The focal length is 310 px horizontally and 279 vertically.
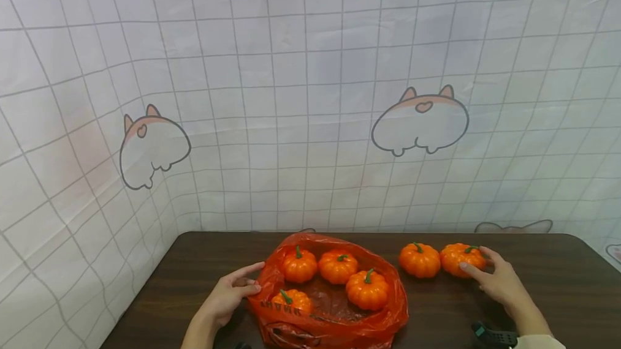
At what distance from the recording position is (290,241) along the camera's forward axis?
654 mm

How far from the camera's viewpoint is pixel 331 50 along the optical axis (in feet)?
1.962

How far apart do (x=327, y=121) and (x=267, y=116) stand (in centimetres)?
13.4

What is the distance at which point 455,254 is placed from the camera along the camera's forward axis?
65.1 cm

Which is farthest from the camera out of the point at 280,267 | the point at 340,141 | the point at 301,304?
the point at 340,141

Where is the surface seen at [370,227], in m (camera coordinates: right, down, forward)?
(0.163, 0.159, 0.842)

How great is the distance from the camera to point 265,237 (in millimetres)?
879

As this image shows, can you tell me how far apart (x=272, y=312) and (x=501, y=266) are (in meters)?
0.421

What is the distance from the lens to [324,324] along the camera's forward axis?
1.630ft

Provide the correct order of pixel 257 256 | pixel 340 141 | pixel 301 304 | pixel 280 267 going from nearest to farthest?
pixel 301 304 → pixel 280 267 → pixel 340 141 → pixel 257 256

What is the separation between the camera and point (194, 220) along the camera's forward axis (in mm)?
823

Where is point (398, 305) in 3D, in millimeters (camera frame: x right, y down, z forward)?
(150, 249, 533)

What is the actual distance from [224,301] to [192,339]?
0.076 m

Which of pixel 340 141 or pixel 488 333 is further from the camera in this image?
pixel 340 141

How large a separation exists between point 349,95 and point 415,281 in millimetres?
462

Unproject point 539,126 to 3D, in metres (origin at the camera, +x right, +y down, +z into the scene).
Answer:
(0.508, -0.118, 0.700)

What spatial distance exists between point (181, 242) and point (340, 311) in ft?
1.540

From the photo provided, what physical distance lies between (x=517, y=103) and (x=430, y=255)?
0.405 metres

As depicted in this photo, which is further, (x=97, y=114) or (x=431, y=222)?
(x=431, y=222)

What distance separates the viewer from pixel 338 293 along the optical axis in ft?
2.067

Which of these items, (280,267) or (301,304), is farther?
(280,267)

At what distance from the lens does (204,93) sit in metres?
0.634

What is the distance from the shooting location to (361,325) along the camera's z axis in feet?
1.617
